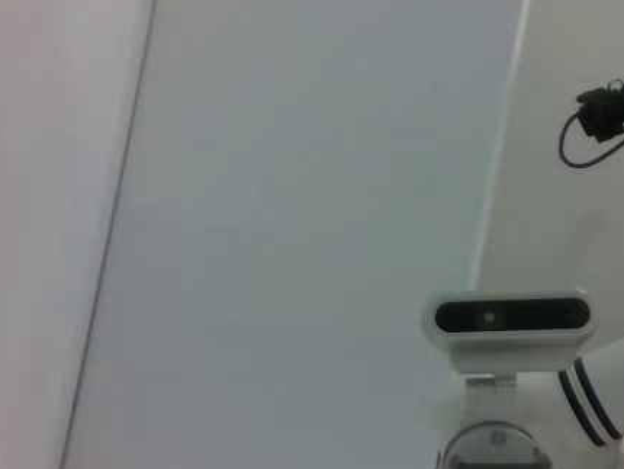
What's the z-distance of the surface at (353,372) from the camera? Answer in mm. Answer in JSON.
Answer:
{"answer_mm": 918}
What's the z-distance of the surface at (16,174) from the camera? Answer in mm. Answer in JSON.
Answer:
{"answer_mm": 791}
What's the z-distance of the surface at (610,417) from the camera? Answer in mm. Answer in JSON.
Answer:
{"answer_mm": 575}
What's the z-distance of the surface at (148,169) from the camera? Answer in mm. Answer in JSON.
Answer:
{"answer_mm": 968}
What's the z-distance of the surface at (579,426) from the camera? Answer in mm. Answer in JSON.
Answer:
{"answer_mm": 583}
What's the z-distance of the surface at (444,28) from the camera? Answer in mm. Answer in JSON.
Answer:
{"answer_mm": 930}
